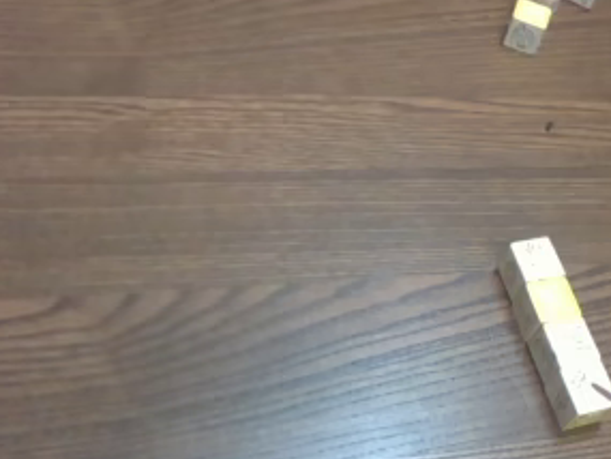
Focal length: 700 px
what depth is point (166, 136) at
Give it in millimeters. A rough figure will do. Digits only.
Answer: 508
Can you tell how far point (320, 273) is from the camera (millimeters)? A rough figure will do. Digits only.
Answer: 454
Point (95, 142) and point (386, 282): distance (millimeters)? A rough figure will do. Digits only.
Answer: 216
